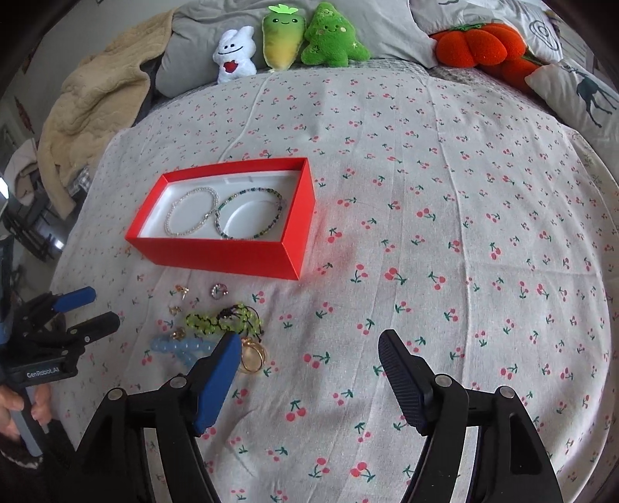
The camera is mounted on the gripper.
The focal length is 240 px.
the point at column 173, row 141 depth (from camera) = 36.2 cm
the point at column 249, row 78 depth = 37.1 cm
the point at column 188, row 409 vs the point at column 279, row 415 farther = The point at column 279, row 415
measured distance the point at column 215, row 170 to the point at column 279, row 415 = 22.9 cm
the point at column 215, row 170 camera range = 21.4 cm
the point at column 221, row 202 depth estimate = 21.2 cm
